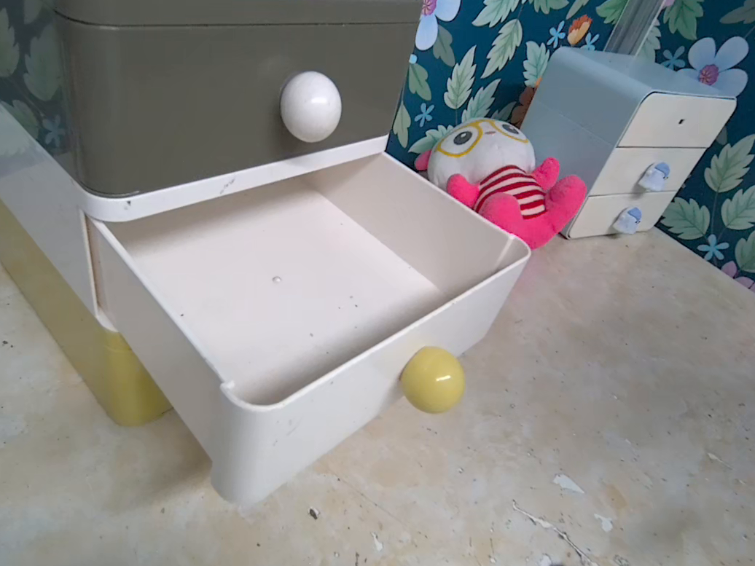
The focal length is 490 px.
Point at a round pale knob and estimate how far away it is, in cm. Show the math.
Position in the image: (433, 377)
Edges: (413, 405), (454, 357)
Span in the image = √((454 − 413)² + (405 − 357)²) = 63 px
Real span ≈ 2.8 cm
Distance from the camera = focal length × real span / span in the image = 490 × 2.8 / 63 = 21.8 cm
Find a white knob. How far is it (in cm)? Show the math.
Position in the image: (313, 107)
Edges: (280, 107), (341, 107)
Span in the image = 341 − 280 = 61 px
Real span ≈ 2.8 cm
Distance from the camera = focal length × real span / span in the image = 490 × 2.8 / 61 = 22.5 cm
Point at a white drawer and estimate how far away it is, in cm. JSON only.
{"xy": [619, 180], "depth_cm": 55.7}
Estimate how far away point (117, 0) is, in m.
0.161
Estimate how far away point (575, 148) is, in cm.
56.0
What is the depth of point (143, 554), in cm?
24.6
